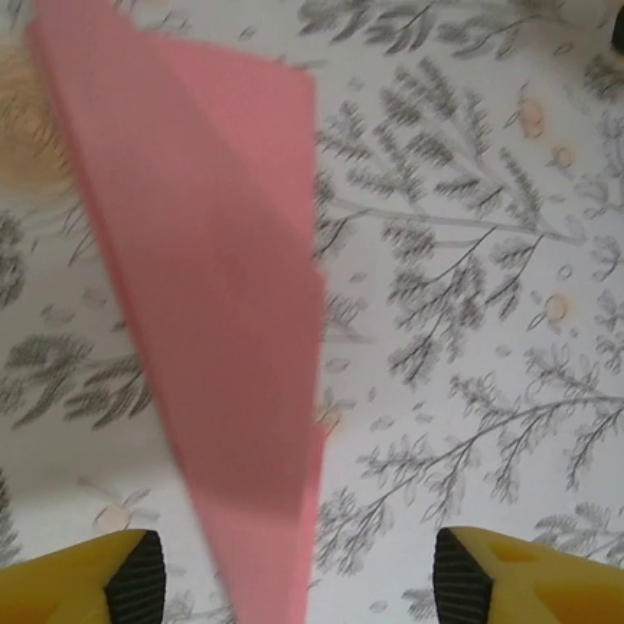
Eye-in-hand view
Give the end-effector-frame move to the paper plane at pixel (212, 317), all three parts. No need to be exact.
Left: 23 millimetres / up: 11 millimetres / forward: 74 millimetres.

